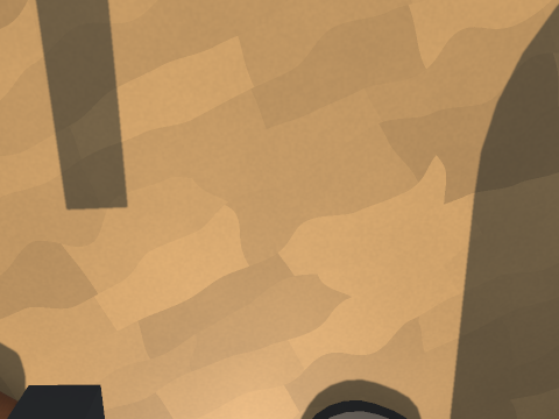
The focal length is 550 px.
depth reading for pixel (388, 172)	9.6 cm
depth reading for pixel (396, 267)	10.2 cm
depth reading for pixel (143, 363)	10.7 cm
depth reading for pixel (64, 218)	9.6 cm
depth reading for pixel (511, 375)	11.1 cm
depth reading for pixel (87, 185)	9.5 cm
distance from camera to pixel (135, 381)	10.8 cm
